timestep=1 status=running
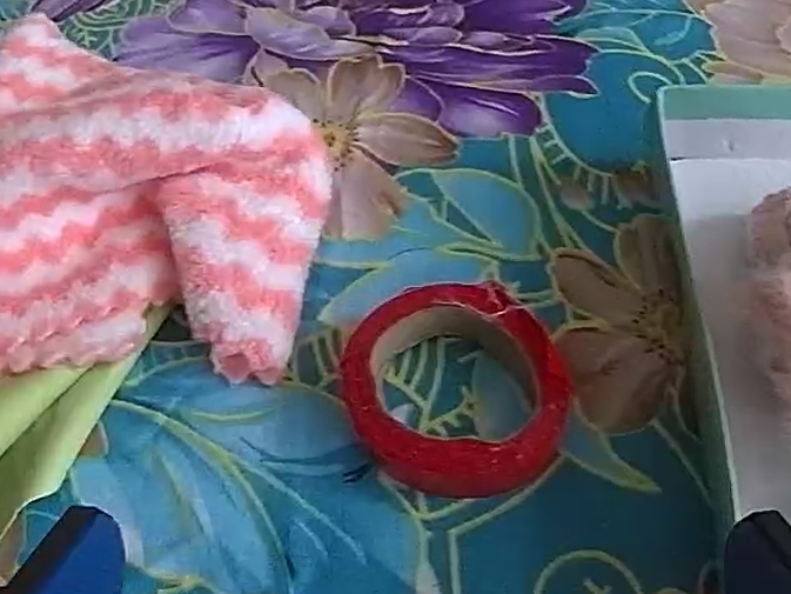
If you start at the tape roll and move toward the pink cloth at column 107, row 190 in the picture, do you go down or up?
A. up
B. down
A
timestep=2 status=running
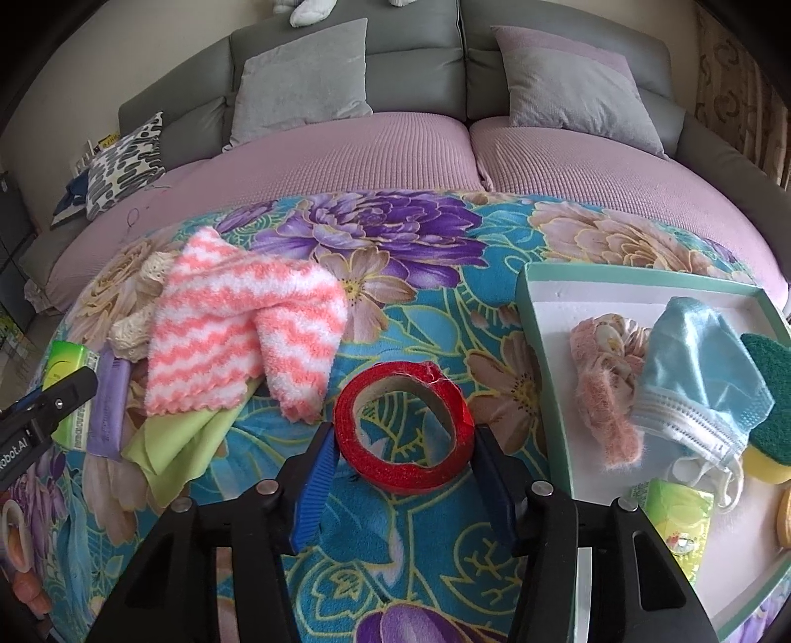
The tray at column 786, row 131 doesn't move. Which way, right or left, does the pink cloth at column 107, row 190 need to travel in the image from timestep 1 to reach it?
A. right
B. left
A
